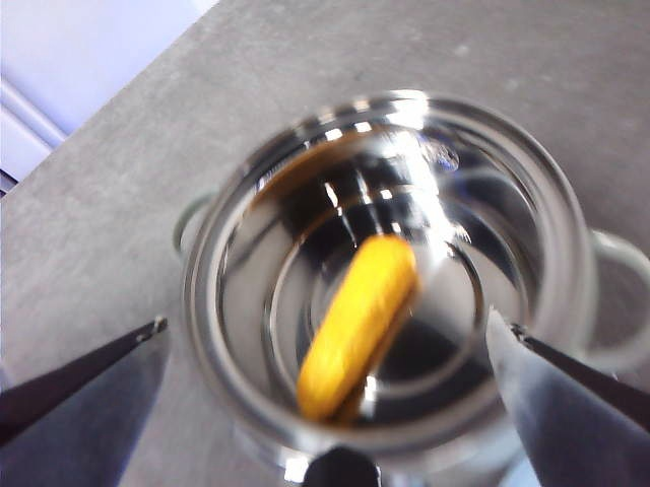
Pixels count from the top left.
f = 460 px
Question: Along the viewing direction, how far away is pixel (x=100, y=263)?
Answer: 51.8 centimetres

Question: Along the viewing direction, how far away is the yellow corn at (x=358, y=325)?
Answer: 29.8 centimetres

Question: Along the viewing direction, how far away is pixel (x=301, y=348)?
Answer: 33.5 centimetres

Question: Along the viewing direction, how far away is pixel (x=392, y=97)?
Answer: 30.5 centimetres

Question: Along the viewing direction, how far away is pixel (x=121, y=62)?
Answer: 117.8 centimetres

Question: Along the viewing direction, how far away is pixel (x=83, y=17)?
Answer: 106.7 centimetres

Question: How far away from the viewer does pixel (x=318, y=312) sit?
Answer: 35.5 centimetres

